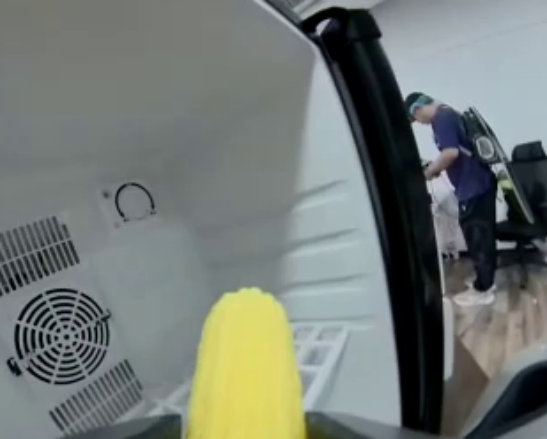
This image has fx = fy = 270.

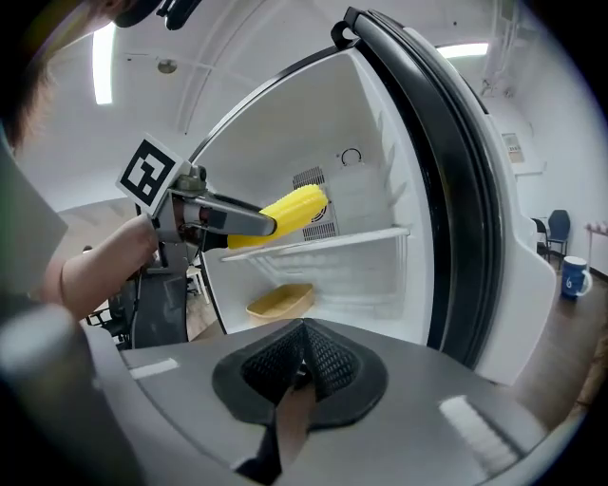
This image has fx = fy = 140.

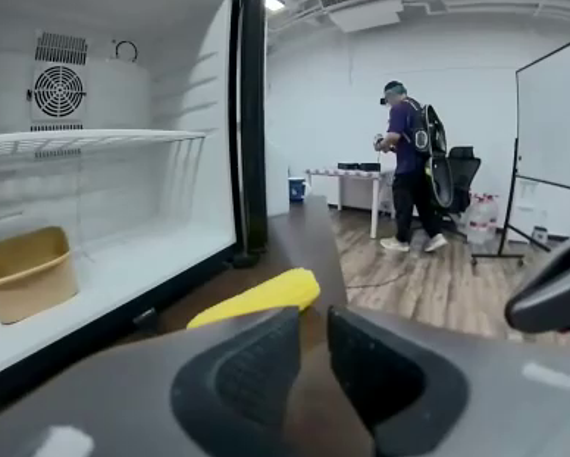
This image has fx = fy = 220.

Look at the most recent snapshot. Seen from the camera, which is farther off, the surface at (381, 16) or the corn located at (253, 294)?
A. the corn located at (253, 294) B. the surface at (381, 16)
B
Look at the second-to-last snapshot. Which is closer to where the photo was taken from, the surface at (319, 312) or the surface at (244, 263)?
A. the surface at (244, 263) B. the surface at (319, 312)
B
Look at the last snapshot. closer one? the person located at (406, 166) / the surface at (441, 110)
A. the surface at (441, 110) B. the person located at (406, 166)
B
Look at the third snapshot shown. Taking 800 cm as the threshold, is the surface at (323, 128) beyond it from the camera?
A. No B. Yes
A
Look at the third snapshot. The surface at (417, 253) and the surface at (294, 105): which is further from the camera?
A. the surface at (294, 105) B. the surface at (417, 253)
A
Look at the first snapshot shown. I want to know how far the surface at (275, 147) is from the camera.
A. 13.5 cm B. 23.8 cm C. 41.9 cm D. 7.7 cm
B
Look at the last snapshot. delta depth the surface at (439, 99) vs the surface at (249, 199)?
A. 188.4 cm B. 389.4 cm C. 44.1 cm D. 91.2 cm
A
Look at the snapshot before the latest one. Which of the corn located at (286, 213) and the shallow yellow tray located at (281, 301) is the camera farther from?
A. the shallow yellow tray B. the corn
A
